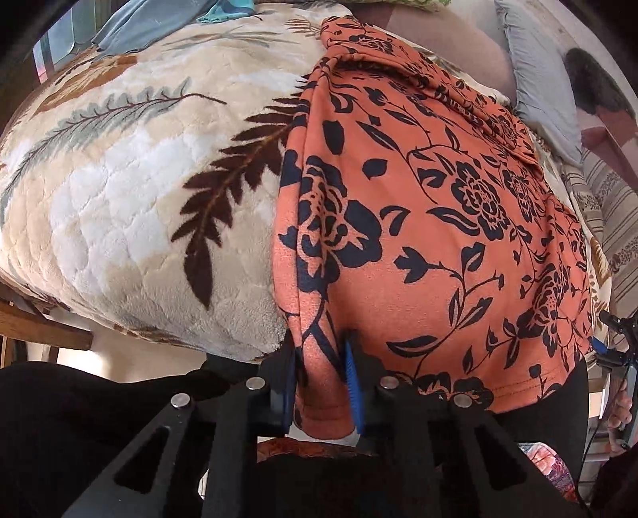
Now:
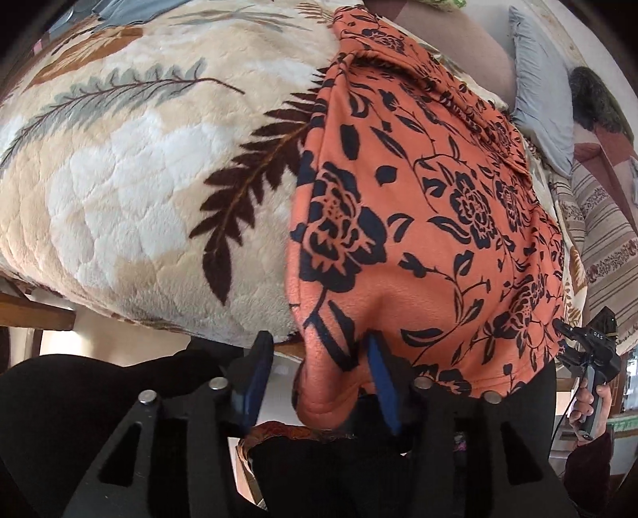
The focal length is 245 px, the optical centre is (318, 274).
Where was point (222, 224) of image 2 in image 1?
[200, 225]
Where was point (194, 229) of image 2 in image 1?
[175, 233]
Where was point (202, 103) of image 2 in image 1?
[186, 116]
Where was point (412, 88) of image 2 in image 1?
[404, 87]
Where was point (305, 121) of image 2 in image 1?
[287, 122]
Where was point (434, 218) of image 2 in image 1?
[434, 210]
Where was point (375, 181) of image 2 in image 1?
[363, 175]
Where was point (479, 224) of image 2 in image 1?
[488, 215]
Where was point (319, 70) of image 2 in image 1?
[304, 76]
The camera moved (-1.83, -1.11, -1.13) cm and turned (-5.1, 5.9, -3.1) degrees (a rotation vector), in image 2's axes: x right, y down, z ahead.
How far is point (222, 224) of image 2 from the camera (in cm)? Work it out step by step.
Match in image 1: (200, 225)
Lens distortion: too large to triangulate
Depth by eye ≈ 10.6 cm
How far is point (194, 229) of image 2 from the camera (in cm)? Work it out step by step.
Match in image 1: (175, 233)
Lens distortion: too large to triangulate
Depth by eye ≈ 10.2 cm
